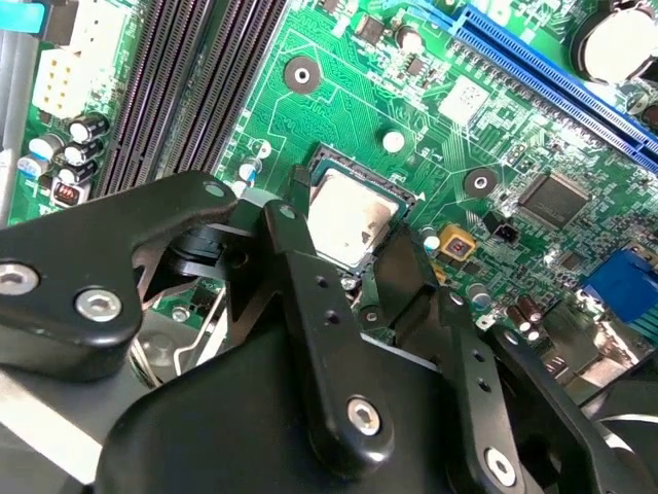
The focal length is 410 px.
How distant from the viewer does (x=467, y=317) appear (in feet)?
0.39

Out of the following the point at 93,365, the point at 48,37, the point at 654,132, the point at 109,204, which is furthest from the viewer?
the point at 654,132

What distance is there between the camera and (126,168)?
0.15m

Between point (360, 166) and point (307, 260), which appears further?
point (360, 166)

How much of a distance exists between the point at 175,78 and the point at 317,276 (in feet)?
0.28

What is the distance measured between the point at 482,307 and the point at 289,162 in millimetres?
102

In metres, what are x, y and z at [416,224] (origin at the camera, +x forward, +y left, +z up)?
(0.161, -0.035, 0.008)

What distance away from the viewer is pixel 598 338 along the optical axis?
0.16 meters

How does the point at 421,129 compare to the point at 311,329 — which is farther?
the point at 421,129

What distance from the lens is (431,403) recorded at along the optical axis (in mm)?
81

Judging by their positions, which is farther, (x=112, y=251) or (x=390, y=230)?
(x=390, y=230)

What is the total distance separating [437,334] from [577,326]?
0.10 meters

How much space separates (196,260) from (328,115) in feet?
0.23

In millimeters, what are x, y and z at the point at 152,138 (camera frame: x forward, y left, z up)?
(140, 61, 37)

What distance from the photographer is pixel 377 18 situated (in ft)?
0.41

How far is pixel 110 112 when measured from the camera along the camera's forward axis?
5.61 inches

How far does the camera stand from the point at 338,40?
0.13 m

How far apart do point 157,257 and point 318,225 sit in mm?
77

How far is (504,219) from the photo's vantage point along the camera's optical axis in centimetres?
15.1

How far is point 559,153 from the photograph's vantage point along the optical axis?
0.14 m

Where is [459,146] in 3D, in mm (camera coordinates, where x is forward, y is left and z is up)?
(145, -47, 35)

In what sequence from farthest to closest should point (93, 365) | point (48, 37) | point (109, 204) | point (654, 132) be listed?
point (654, 132)
point (48, 37)
point (109, 204)
point (93, 365)

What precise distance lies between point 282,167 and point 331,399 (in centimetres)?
10.4
